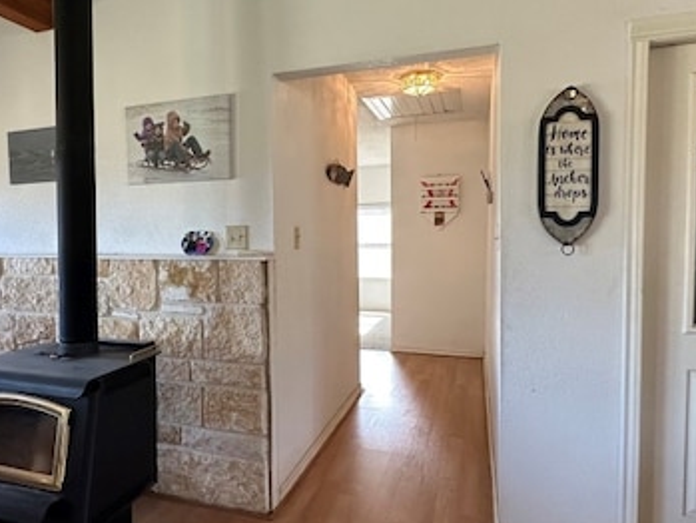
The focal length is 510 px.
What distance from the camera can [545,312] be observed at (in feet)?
6.90

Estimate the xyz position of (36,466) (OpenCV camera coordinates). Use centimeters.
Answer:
(-112, 74, 169)

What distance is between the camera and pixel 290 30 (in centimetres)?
223

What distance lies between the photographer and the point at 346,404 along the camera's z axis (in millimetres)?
3697

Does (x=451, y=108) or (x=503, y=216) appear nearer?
(x=503, y=216)

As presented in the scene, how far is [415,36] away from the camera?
2.11 m

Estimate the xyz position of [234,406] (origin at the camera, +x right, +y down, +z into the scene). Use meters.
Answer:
(-0.55, 0.67, 2.32)

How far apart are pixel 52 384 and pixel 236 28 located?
5.61 ft

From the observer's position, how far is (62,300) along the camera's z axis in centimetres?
197

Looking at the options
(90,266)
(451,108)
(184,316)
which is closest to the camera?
(90,266)

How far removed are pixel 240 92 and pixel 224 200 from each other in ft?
1.65

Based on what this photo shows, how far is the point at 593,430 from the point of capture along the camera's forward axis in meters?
2.09

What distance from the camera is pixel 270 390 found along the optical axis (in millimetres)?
2314

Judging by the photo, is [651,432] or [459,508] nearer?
[651,432]

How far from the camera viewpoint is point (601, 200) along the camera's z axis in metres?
2.02

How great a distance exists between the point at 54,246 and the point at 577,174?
256cm

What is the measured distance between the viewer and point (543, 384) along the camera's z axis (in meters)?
2.13

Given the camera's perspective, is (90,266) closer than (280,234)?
Yes

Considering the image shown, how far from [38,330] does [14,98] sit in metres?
1.31

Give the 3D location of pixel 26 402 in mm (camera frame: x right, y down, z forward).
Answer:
(-1172, 511, 1694)

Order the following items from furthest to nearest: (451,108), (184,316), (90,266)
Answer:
(451,108), (184,316), (90,266)

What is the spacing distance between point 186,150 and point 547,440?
6.50 feet

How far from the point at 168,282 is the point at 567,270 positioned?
1.71 m
